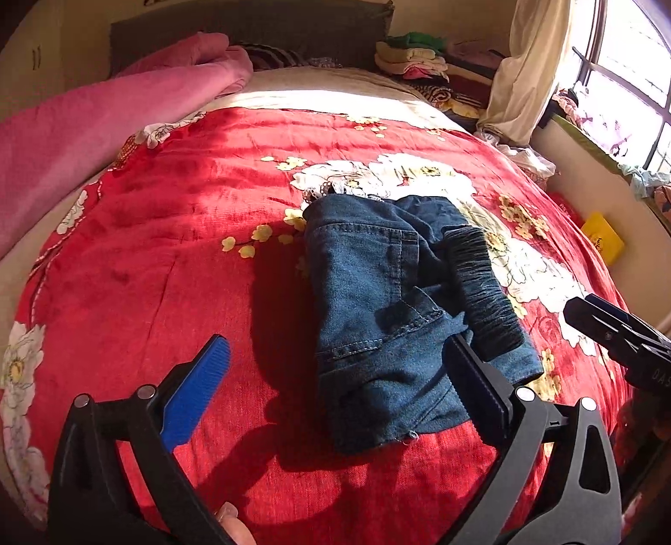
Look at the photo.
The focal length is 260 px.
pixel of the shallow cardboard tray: not in view
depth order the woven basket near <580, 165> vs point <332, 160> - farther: not in view
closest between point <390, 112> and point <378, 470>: point <378, 470>
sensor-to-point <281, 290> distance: 20.4 centimeters
